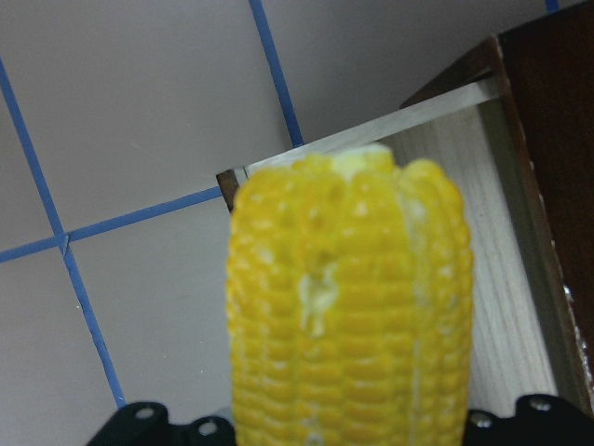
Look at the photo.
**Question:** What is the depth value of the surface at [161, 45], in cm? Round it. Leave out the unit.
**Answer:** 38

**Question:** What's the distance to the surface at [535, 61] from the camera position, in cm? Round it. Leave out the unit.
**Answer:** 17

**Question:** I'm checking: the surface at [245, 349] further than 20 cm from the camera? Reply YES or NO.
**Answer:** NO

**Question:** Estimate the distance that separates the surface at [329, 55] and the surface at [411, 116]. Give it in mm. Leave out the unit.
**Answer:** 193

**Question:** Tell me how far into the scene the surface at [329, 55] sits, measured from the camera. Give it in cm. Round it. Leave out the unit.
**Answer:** 38

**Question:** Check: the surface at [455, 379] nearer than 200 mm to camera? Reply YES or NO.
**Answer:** YES

